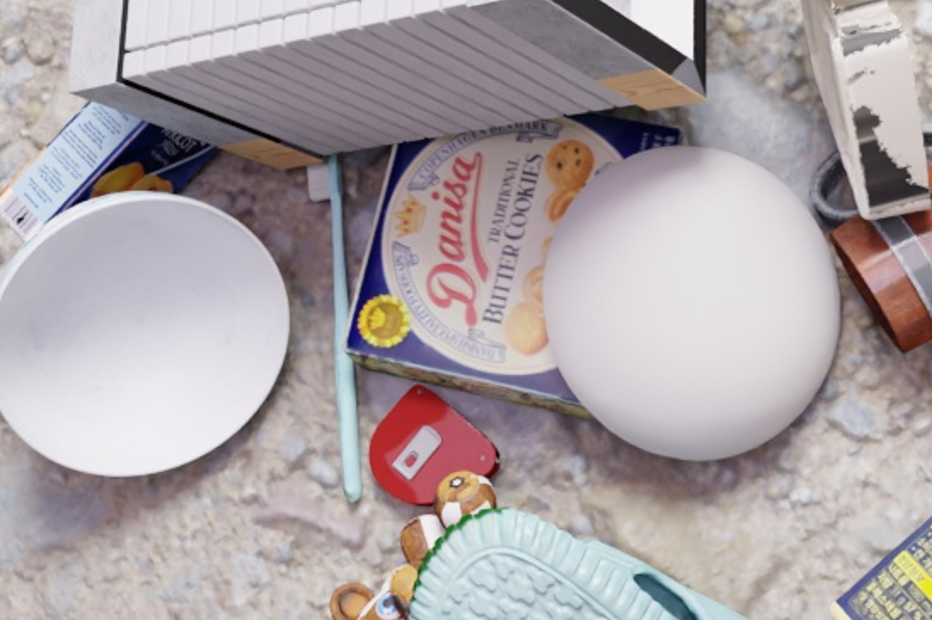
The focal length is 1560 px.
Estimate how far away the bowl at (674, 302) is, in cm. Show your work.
Edge pixels: (692, 146), (692, 461)
Actual size ≈ 14.5 cm
Apparent size = 461 - 146 = 315 px
Distance = focal length × actual size / apparent size = 1560 × 14.5 / 315 = 71.8 cm
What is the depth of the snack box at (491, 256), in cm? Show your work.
Edge pixels: (580, 114), (506, 401)
Actual size ≈ 14.6 cm
Apparent size = √((580 - 506)² + (401 - 114)²) = 296 px
Distance = focal length × actual size / apparent size = 1560 × 14.6 / 296 = 76.9 cm
